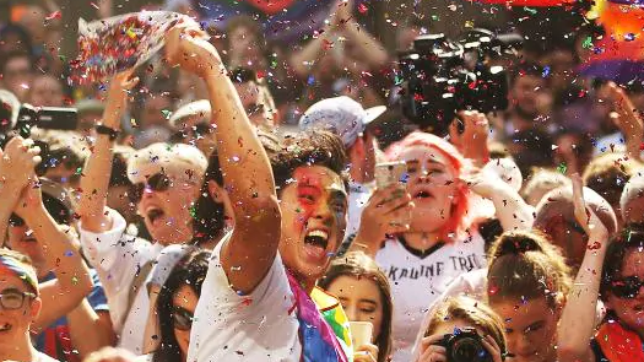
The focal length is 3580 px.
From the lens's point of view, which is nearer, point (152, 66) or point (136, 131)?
point (152, 66)

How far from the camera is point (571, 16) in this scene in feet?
40.8

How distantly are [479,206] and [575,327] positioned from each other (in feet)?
7.23

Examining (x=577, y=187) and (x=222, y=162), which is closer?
(x=222, y=162)

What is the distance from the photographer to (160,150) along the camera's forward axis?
12.0m

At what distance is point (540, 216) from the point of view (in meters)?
11.8

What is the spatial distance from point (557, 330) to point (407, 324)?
4.17ft

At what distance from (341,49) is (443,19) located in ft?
2.35

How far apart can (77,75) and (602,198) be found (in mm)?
2085

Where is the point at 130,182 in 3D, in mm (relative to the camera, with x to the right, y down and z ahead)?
(-663, 4, 12395)

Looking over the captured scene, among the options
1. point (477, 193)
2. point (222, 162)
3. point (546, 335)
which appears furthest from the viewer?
point (477, 193)

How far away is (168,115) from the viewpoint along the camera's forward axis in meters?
12.7

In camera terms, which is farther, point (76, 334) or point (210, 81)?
point (76, 334)

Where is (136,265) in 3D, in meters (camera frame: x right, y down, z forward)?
(-0.62, 0.28, 11.99)

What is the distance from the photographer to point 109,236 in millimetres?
11989

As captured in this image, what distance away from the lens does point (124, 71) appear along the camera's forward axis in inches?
400

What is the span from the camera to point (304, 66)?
12740 mm

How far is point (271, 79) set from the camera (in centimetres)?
1360

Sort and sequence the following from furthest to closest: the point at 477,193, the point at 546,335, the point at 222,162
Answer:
the point at 477,193 → the point at 546,335 → the point at 222,162

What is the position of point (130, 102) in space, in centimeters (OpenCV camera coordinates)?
(-75, -31, 1403)

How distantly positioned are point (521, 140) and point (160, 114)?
149 cm

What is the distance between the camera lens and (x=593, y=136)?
1320 centimetres

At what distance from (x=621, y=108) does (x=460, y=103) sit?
634 mm
